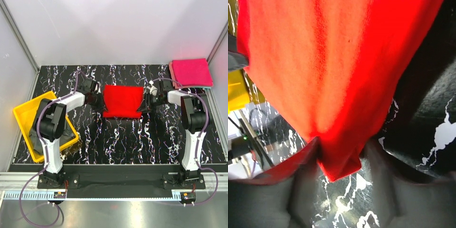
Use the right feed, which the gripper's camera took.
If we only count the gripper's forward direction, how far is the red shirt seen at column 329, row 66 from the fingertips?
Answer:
2.2 cm
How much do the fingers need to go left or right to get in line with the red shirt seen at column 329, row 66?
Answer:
left by 0.8 cm
